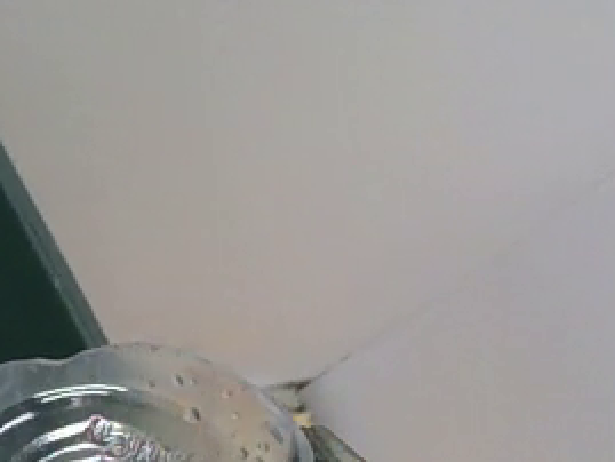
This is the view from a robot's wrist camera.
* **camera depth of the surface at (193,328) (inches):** 31
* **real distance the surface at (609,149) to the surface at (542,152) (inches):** 3
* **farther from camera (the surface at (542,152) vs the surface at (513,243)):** surface at (513,243)
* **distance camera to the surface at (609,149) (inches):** 33
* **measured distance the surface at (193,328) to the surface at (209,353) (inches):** 3
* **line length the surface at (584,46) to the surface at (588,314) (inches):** 12
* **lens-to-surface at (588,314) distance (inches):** 35
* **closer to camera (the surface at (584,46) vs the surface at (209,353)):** surface at (584,46)
